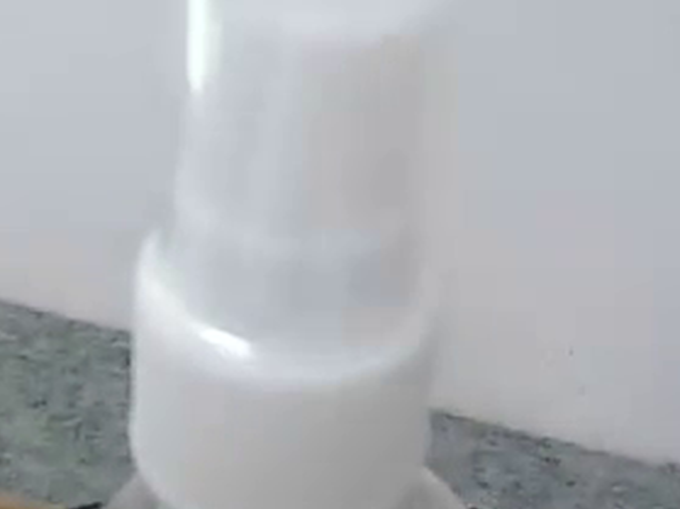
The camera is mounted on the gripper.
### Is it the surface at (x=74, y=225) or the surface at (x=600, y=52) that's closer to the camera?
surface at (x=600, y=52)

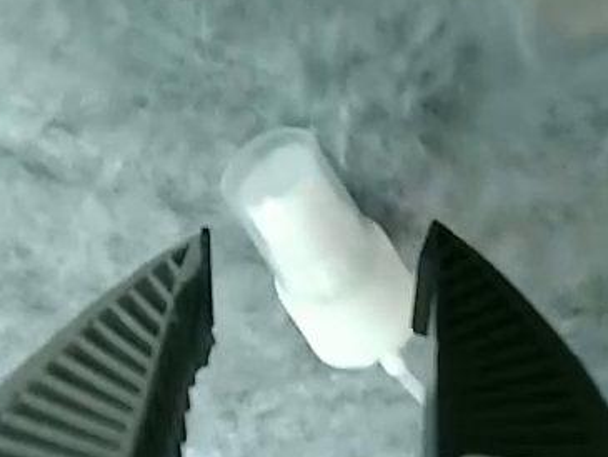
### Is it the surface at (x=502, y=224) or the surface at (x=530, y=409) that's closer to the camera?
surface at (x=530, y=409)

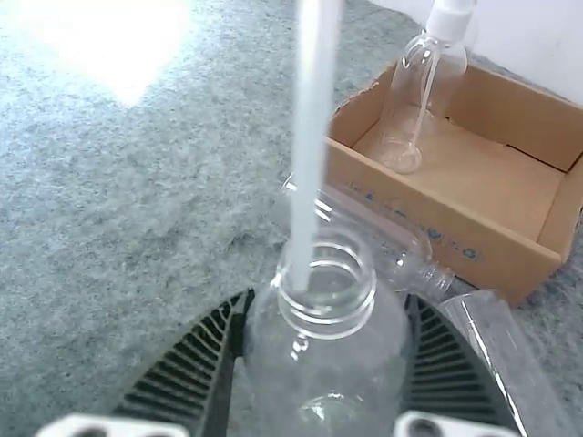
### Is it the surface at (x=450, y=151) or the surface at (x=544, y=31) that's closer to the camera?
surface at (x=450, y=151)

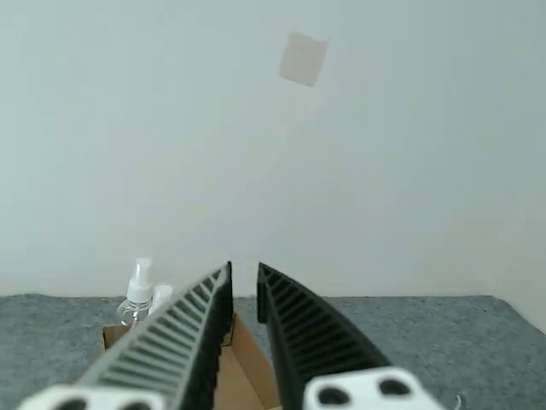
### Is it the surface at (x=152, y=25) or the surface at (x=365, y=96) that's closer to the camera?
surface at (x=152, y=25)

